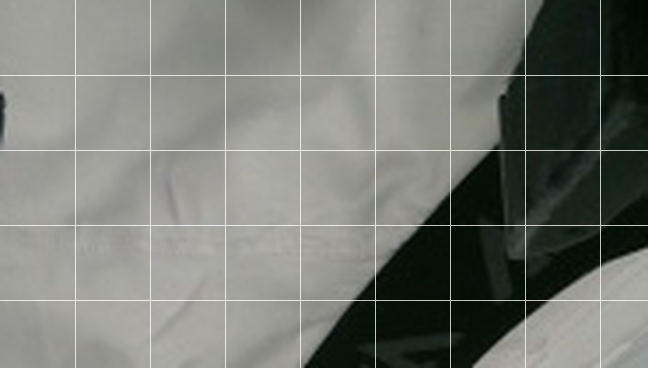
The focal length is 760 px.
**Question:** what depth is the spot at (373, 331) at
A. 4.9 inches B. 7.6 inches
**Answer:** B

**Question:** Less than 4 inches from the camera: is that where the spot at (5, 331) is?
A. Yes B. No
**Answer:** B

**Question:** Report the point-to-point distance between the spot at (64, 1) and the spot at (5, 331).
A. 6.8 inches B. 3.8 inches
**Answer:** B

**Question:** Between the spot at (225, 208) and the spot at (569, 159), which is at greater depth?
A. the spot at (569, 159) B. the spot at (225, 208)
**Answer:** B

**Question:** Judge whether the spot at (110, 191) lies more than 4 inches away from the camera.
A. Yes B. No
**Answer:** A

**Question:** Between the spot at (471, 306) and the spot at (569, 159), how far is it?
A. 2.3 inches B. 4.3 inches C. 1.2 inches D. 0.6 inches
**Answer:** B

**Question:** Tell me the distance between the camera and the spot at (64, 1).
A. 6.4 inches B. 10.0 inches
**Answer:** A

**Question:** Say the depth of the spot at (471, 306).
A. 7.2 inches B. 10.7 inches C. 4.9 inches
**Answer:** A

